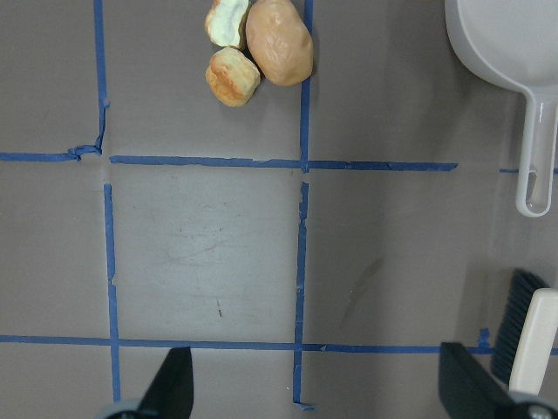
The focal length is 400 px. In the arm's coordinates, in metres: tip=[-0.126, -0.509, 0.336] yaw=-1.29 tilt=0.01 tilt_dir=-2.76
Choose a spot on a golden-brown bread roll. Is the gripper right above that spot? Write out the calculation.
Golden-brown bread roll: at (277, 37)
Where the gripper would land: (293, 223)
Offset right in the picture ~ -0.013 m
Offset up in the picture ~ 0.200 m
Picture right, in the arm's axes = (cos(yaw), sin(yaw)) = (cos(-1.29), sin(-1.29)) = (0.277, -0.961)
Picture up, in the arm's axes = (-sin(yaw), cos(yaw)) = (0.961, 0.277)
Move = offset right * picture right + offset up * picture up = -0.013 * (0.277, -0.961) + 0.200 * (0.961, 0.277) = (0.189, 0.068) m
Goal = tip + move = (-0.126, -0.509) + (0.189, 0.068) = (0.063, -0.441) m
Distance to move = sqrt(0.189**2 + 0.068**2) = 0.201 m
Lined up (within 0.02 m)? 0.201 >= 0.02, so no
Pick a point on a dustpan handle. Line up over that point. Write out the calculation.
Dustpan handle: at (539, 131)
Where the gripper would land: (293, 223)
Offset right in the picture ~ 0.255 m
Offset up in the picture ~ 0.100 m
Picture right, in the arm's axes = (cos(yaw), sin(yaw)) = (cos(-1.29), sin(-1.29)) = (0.277, -0.961)
Picture up, in the arm's axes = (-sin(yaw), cos(yaw)) = (0.961, 0.277)
Move = offset right * picture right + offset up * picture up = 0.255 * (0.277, -0.961) + 0.100 * (0.961, 0.277) = (0.167, -0.217) m
Goal = tip + move = (-0.126, -0.509) + (0.167, -0.217) = (0.041, -0.726) m
Distance to move = sqrt(0.167**2 + (-0.217)**2) = 0.274 m
Already lined up (within 0.02 m)? 0.274 >= 0.02, so no
